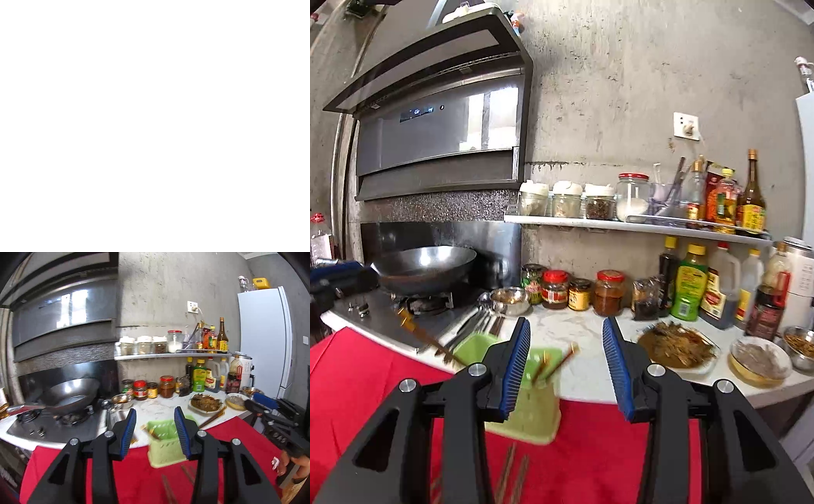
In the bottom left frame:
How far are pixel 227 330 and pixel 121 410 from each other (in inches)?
40.62

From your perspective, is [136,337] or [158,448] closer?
[158,448]

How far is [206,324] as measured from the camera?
725 mm

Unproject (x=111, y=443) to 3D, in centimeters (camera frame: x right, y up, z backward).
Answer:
(-2.9, -4.1, -7.0)

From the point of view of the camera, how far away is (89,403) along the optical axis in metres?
0.505

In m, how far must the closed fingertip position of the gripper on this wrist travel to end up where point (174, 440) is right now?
0.189

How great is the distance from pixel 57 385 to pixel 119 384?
1.369ft

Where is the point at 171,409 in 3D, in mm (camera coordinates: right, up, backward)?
(97, -150, -646)

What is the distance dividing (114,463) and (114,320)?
0.674m

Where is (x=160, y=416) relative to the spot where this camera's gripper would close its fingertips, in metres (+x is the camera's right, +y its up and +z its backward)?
(0.028, -0.135, -0.463)

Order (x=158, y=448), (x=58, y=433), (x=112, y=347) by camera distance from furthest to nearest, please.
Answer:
(x=112, y=347) → (x=58, y=433) → (x=158, y=448)

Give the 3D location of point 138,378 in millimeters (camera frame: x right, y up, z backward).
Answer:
(-108, 25, -780)

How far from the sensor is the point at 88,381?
0.631 meters

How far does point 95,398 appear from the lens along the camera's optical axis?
0.719m

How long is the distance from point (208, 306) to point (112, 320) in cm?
71.6

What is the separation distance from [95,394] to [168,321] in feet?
2.036

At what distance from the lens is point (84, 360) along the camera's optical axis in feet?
2.113

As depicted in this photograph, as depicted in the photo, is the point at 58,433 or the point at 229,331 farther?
the point at 229,331

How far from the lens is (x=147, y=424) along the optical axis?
0.327 meters

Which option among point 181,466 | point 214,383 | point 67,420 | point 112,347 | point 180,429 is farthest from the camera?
point 214,383

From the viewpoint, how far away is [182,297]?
2.179 ft

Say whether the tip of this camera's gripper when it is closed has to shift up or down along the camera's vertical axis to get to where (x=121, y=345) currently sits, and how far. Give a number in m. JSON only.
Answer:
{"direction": "up", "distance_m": 0.228}

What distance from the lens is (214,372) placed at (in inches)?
31.93

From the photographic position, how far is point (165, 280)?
592 millimetres

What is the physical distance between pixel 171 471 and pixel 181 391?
22.22 inches

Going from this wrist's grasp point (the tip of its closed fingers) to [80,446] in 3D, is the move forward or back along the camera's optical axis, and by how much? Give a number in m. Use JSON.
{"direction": "back", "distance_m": 0.069}

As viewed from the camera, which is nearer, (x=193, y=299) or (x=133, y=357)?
(x=133, y=357)
